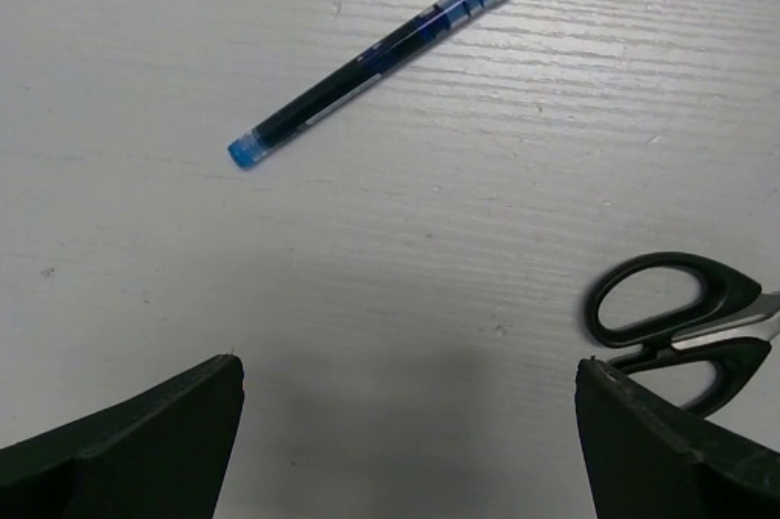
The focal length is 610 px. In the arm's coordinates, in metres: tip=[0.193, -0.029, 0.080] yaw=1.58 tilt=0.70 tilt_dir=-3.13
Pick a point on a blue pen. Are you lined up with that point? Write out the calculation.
Blue pen: pixel (395, 45)
Where the gripper would land if lowered vertically: (416, 313)
Error right in the picture: about -0.005 m
Error up in the picture: about 0.091 m
Picture right, in the arm's axes = (cos(yaw), sin(yaw)) = (cos(1.58), sin(1.58)) = (-0.009, 1.000)
Picture up, in the arm's axes = (-sin(yaw), cos(yaw)) = (-1.000, -0.009)
Move = error right * picture right + error up * picture up = -0.005 * (-0.009, 1.000) + 0.091 * (-1.000, -0.009) = (-0.091, -0.006) m
Target = tip + move = (0.193, -0.029) + (-0.091, -0.006) = (0.102, -0.035) m
Distance to move = sqrt((-0.091)^2 + (-0.006)^2) = 0.091 m
Lined up (within 0.02 m)? 0.091 >= 0.02, so no
